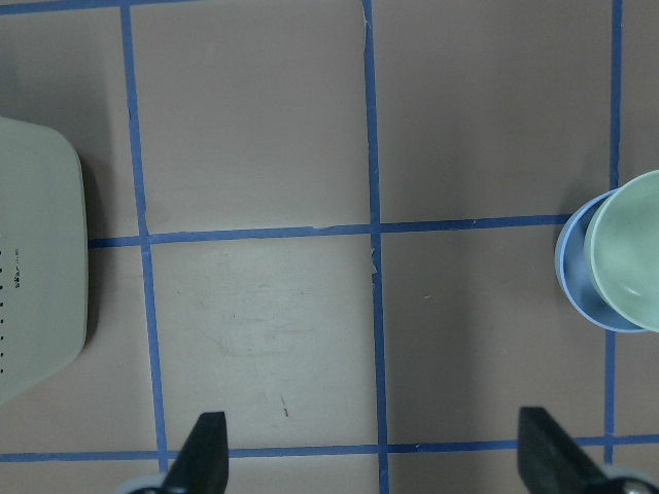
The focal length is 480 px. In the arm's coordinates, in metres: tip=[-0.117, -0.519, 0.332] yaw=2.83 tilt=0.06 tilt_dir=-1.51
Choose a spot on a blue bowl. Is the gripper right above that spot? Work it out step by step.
Blue bowl: pixel (570, 262)
Going straight down, the gripper lands at: (354, 286)
Error right in the picture ≈ 0.200 m
Error up in the picture ≈ 0.025 m
Picture right, in the arm's axes = (cos(yaw), sin(yaw)) = (cos(2.83), sin(2.83)) = (-0.952, 0.307)
Picture up, in the arm's axes = (-sin(yaw), cos(yaw)) = (-0.307, -0.952)
Move = error right × picture right + error up × picture up = 0.200 × (-0.952, 0.307) + 0.025 × (-0.307, -0.952) = (-0.198, 0.038) m
Goal = tip + move = (-0.117, -0.519) + (-0.198, 0.038) = (-0.315, -0.481) m
Distance to move = √((-0.198)² + 0.038²) = 0.202 m
Lined up (within 0.02 m)? 0.202 ≥ 0.02, so no
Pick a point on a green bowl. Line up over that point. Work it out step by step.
Green bowl: pixel (621, 247)
Going straight down, the gripper lands at: (354, 286)
Error right in the picture ≈ 0.265 m
Error up in the picture ≈ 0.036 m
Picture right, in the arm's axes = (cos(yaw), sin(yaw)) = (cos(2.83), sin(2.83)) = (-0.952, 0.307)
Picture up, in the arm's axes = (-sin(yaw), cos(yaw)) = (-0.307, -0.952)
Move = error right × picture right + error up × picture up = 0.265 × (-0.952, 0.307) + 0.036 × (-0.307, -0.952) = (-0.263, 0.047) m
Goal = tip + move = (-0.117, -0.519) + (-0.263, 0.047) = (-0.380, -0.472) m
Distance to move = √((-0.263)² + 0.047²) = 0.267 m
Lined up before moving (within 0.02 m)? 0.267 ≥ 0.02, so no
